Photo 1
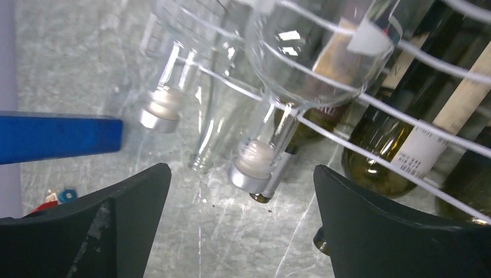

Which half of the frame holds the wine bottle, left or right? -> right
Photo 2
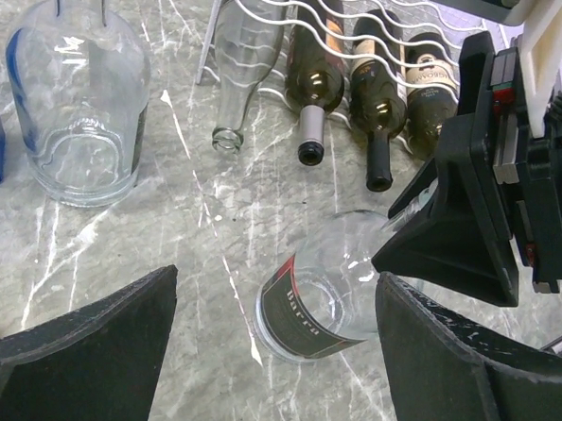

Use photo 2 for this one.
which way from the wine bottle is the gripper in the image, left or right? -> left
